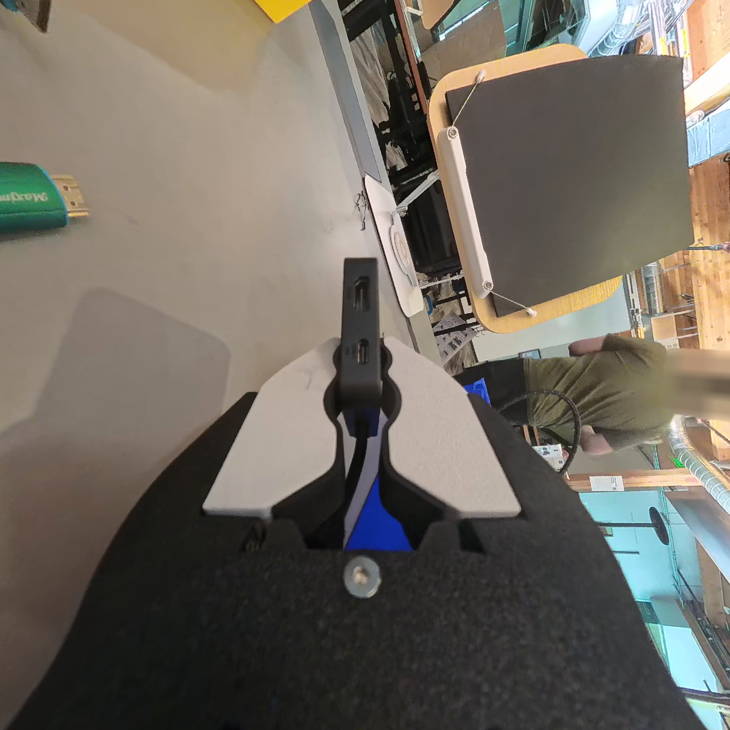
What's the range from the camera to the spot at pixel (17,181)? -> Close to 9.9 cm.
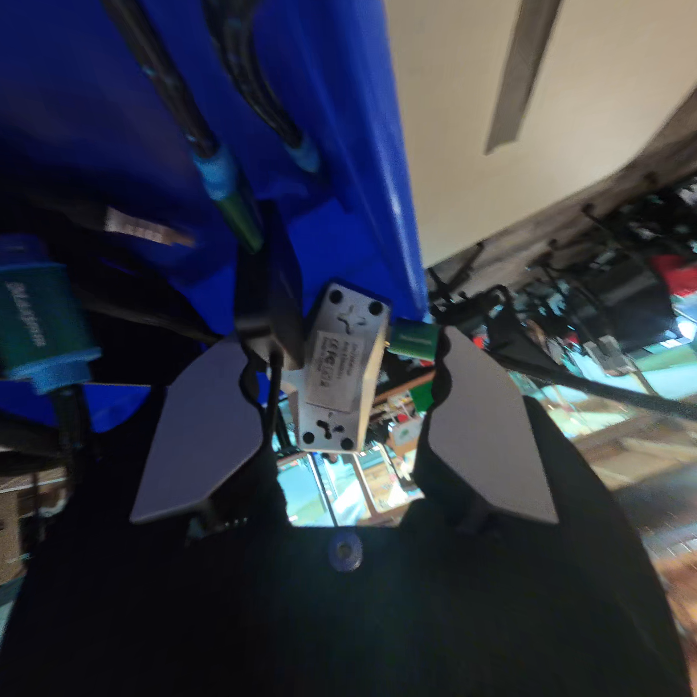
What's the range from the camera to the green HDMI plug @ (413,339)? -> Close to 14.7 cm.
